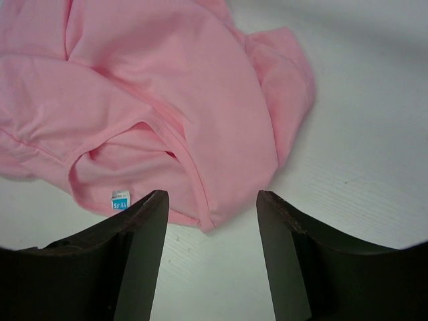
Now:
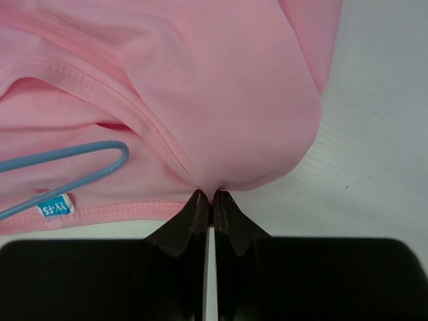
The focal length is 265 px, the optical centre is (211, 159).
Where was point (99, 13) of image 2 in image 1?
[199, 79]
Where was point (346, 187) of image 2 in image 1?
[347, 184]
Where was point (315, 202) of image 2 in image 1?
[325, 193]
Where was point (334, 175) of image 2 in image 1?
[337, 175]
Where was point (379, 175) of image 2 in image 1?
[372, 177]
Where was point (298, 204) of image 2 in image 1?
[312, 194]
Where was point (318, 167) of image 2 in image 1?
[325, 169]
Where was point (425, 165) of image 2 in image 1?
[409, 172]
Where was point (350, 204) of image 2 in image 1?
[352, 198]
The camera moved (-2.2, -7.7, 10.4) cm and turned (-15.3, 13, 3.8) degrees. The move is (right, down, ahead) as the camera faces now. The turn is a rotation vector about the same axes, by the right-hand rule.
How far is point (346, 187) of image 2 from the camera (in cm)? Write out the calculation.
In image 1: (347, 184)
Lens distortion: small
Corrected for the turn = (347, 184) rotated by (15.3, -13, -3.8) degrees = (278, 107)
Parallax in y = 107 − 187 = -80 px
Pixels from centre = 107 − 159 = -52 px
Depth = (focal length × move down − pixels from centre × move ahead) / parallax = (265 × (-7.7) − (-52) × 10.4) / (-80) = (-2040.5 − (-540.8)) / (-80) = -1499.7 / (-80) = 18.7 cm
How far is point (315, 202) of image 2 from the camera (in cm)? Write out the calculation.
In image 1: (325, 193)
Lens distortion: small
Corrected for the turn = (325, 193) rotated by (15.3, -13, -3.8) degrees = (259, 116)
Parallax in y = 116 − 202 = -86 px
Pixels from centre = 116 − 159 = -43 px
Depth = (focal length × move down − pixels from centre × move ahead) / parallax = (265 × (-7.7) − (-43) × 10.4) / (-86) = (-2040.5 − (-447.2)) / (-86) = -1593.3 / (-86) = 18.5 cm
